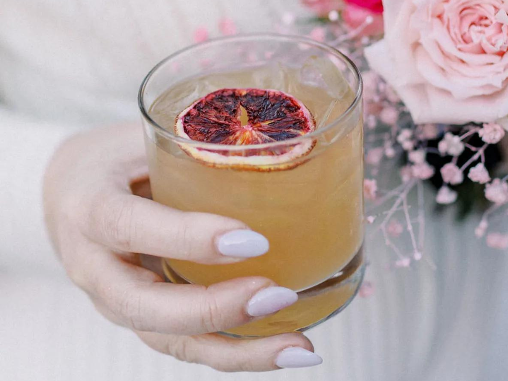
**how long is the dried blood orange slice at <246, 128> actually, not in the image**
5.0 centimetres

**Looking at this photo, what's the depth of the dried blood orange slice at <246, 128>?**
35.0 centimetres

